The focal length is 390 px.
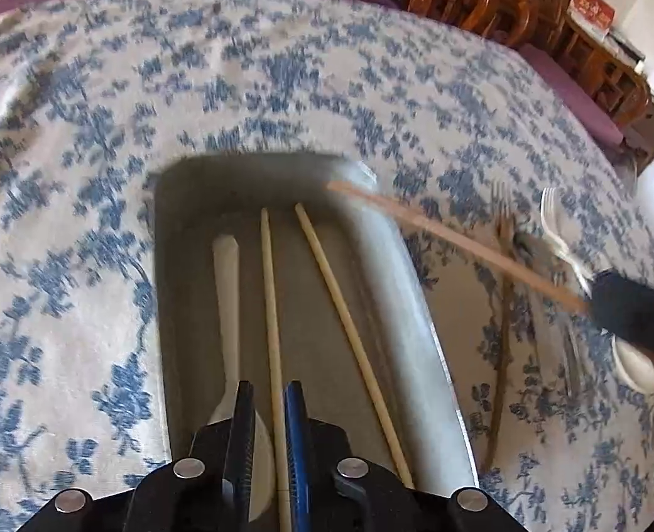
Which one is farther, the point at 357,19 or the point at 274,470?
the point at 357,19

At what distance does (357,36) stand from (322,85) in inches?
6.81

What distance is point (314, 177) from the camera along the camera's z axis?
0.747 ft

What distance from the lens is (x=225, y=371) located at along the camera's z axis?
189 mm

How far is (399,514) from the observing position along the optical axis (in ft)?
0.207

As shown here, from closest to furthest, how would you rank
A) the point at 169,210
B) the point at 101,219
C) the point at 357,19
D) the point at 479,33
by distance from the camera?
1. the point at 169,210
2. the point at 101,219
3. the point at 357,19
4. the point at 479,33

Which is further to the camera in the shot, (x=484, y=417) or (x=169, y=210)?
(x=484, y=417)

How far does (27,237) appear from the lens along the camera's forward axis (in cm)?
19.4

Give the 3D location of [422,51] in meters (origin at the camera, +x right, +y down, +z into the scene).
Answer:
(0.148, -0.310, 0.490)

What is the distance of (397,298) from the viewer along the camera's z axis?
205 millimetres

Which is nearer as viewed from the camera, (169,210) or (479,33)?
(169,210)

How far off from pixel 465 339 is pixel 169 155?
24.5 centimetres

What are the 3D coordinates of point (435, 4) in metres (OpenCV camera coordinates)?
(0.308, -0.683, 0.816)

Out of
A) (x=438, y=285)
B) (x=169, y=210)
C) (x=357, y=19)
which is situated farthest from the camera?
(x=357, y=19)

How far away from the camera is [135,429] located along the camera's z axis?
6.32 inches

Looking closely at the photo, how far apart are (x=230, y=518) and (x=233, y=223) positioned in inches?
7.52

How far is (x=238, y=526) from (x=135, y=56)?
415 mm

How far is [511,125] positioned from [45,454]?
1.844ft

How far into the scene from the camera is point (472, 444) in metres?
0.207

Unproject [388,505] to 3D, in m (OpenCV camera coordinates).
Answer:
(0.014, 0.047, 0.066)

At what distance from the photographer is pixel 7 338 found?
16.0 cm

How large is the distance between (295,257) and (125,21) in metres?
0.403

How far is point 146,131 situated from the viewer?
0.267 meters
